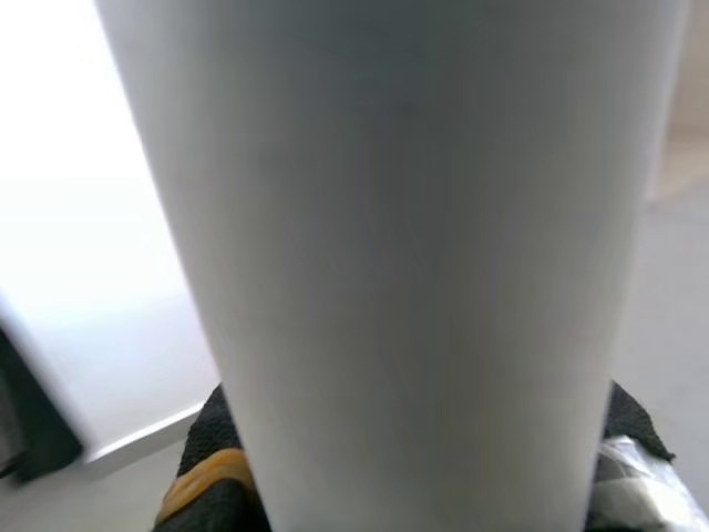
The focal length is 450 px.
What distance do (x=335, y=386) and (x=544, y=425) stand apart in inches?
1.09

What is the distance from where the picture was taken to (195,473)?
6.7 cm

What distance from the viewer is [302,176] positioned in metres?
0.048

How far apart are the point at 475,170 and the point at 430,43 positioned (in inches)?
0.53

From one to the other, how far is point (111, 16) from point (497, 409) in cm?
6.6

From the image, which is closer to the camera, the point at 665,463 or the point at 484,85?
the point at 484,85

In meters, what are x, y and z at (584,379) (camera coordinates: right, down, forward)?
(0.030, 0.016, 0.058)

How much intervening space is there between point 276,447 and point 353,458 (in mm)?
13

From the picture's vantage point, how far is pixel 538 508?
6.3cm

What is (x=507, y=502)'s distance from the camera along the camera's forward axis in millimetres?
60

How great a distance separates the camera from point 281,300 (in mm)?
55

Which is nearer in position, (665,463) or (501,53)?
(501,53)

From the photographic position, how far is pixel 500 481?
0.060m

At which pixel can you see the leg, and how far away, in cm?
[421,222], 4.8 cm

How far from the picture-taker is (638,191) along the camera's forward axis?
6.1cm

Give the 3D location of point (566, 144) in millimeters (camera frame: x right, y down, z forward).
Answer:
(23, -13, 48)

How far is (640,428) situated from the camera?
68mm

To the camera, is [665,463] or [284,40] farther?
[665,463]
